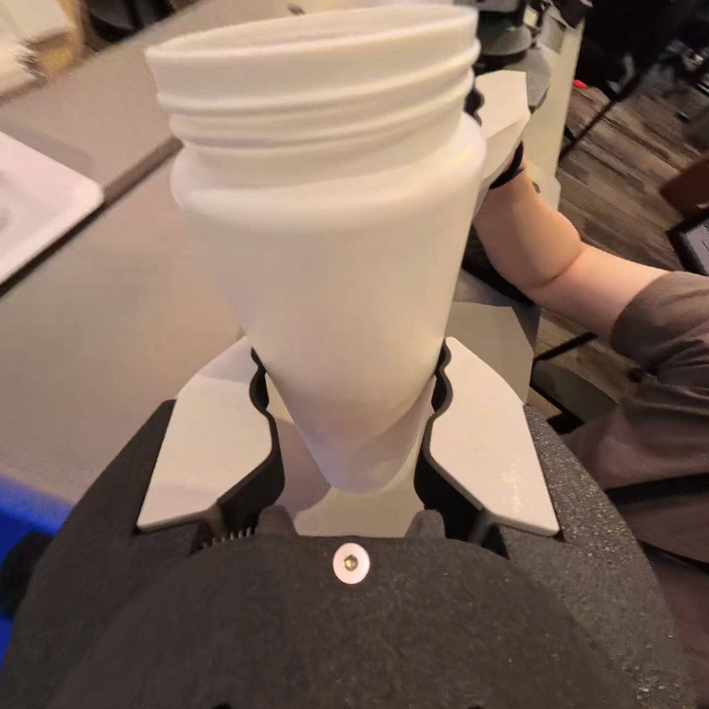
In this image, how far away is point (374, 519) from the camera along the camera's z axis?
308mm

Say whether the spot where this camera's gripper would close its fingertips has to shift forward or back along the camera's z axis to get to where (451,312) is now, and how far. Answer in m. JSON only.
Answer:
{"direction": "forward", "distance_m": 0.291}

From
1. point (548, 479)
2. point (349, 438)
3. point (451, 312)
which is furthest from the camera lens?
point (451, 312)

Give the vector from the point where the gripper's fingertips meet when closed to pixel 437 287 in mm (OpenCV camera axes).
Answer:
(21, -9, -72)

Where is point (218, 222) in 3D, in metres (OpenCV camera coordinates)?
(-0.025, -0.025, 0.055)

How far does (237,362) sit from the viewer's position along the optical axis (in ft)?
0.34

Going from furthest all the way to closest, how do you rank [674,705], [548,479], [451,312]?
[451,312] > [548,479] > [674,705]

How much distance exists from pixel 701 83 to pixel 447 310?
5.80 meters

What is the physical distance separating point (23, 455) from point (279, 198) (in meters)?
0.35

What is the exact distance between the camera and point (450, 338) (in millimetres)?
122

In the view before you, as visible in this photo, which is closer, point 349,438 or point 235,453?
point 235,453

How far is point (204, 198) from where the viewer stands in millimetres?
55

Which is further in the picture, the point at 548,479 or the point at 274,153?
the point at 548,479

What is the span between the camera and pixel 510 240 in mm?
388

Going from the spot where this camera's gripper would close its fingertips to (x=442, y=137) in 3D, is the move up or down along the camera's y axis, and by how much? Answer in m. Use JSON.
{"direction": "up", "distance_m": 0.031}

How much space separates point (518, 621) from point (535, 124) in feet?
3.41

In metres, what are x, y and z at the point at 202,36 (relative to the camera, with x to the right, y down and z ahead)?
(-0.029, -0.061, 0.057)

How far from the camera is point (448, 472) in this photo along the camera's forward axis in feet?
0.23

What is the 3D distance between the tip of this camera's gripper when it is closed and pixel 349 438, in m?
0.05

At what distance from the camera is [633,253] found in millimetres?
1896

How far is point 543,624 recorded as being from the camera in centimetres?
4.3

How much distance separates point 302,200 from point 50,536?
0.33 m

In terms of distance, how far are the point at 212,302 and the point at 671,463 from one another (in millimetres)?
520

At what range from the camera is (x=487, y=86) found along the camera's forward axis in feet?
0.51

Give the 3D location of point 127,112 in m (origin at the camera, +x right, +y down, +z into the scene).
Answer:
(-0.305, -0.325, 0.400)

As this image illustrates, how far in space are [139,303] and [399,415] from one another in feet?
1.09

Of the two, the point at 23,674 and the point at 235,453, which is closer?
the point at 23,674
